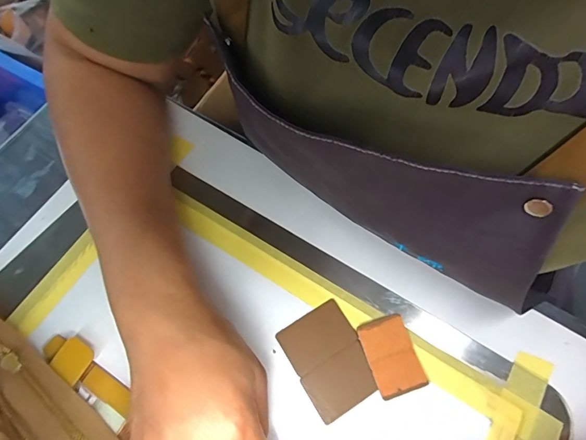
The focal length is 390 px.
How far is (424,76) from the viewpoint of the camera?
0.189 metres

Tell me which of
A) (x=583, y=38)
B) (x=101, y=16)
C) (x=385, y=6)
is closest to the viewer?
(x=583, y=38)

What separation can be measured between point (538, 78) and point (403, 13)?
0.225 feet

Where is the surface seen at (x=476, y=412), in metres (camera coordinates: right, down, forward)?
(0.125, 0.131, 0.265)

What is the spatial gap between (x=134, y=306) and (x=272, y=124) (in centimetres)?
13.6

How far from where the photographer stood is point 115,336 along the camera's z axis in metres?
0.294

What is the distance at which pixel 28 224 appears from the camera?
0.330 metres

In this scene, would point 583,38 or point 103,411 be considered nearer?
point 583,38

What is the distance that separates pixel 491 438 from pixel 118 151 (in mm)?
323

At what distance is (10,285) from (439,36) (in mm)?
349

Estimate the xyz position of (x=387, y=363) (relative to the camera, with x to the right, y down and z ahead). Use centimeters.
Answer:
(6.7, 10.2, 27.5)

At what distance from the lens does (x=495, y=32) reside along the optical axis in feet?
0.553

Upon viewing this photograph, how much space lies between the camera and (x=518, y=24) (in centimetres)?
16.2

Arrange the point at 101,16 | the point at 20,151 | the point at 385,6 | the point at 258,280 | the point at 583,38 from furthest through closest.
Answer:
the point at 20,151 → the point at 258,280 → the point at 101,16 → the point at 385,6 → the point at 583,38

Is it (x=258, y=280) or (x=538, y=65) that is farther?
(x=258, y=280)

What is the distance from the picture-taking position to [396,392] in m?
0.269

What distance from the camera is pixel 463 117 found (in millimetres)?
199

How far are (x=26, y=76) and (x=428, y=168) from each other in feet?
1.782

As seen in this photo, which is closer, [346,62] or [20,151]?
[346,62]

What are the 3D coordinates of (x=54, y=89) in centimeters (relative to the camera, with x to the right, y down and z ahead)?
(-18.0, -9.9, 29.4)

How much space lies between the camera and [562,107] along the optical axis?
0.180 meters

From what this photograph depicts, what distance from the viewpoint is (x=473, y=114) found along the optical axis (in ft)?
0.644

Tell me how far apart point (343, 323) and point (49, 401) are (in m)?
0.213
